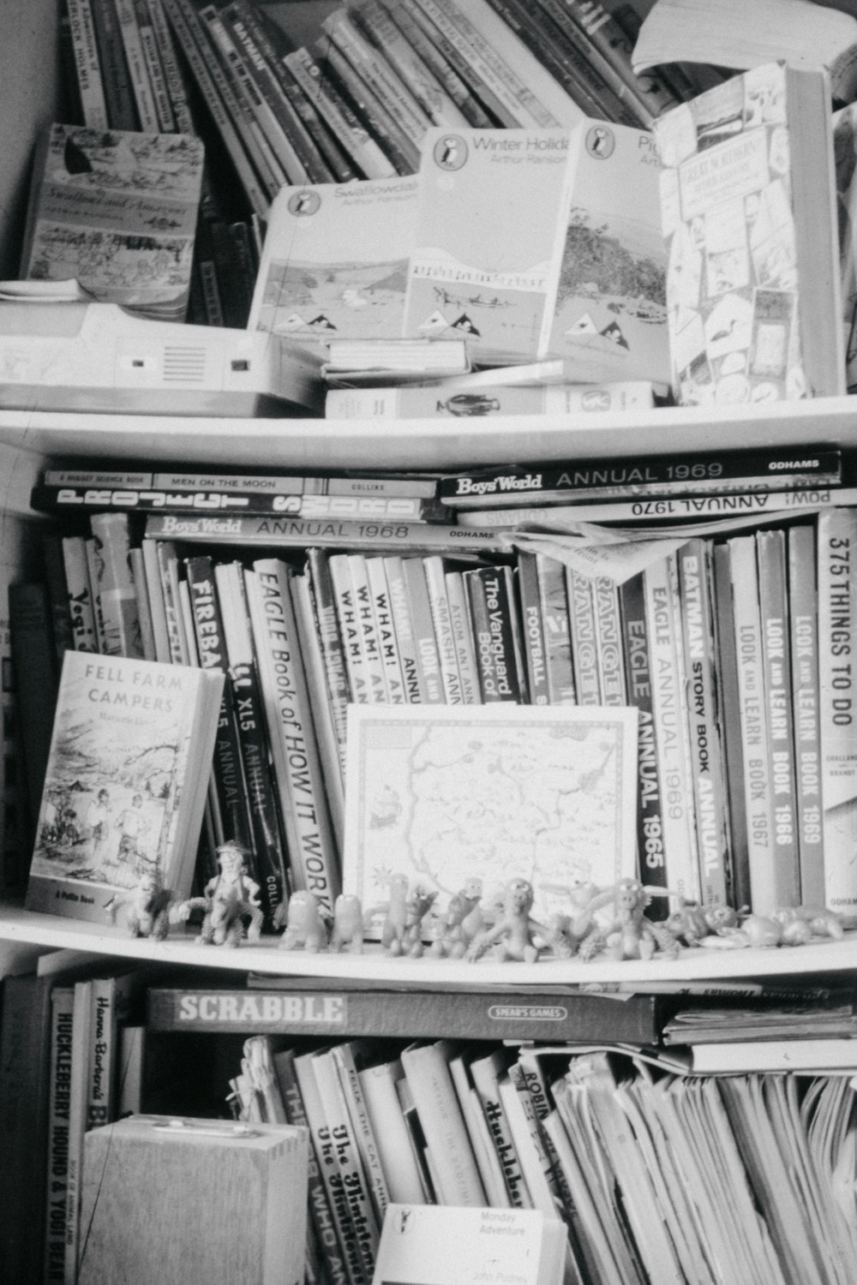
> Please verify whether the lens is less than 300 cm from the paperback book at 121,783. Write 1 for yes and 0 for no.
1
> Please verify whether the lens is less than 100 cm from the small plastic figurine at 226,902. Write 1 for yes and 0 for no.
0
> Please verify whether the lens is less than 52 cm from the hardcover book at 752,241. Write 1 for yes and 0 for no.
0
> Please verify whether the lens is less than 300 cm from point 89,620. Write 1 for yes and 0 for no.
1
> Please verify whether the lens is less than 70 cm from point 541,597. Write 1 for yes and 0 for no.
0
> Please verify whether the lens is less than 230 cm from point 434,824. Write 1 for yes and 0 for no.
1
